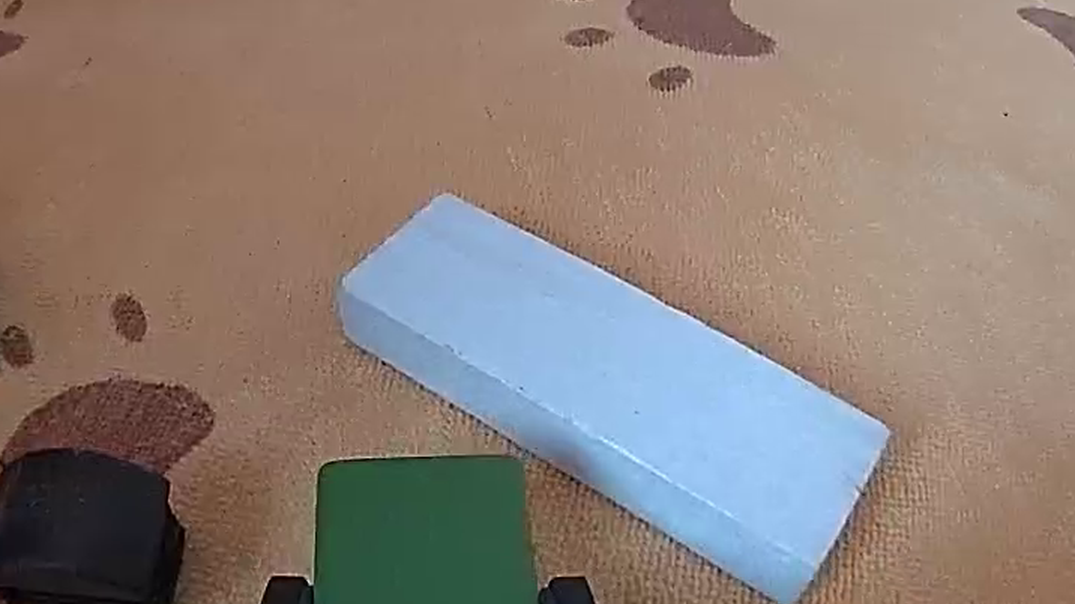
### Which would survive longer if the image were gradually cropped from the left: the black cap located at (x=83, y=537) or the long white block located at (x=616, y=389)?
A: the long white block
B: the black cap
A

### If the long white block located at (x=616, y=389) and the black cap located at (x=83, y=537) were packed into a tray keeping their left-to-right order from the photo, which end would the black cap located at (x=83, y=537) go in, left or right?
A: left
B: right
A

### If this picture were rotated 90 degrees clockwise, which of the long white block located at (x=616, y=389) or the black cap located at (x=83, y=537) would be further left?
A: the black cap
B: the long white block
A

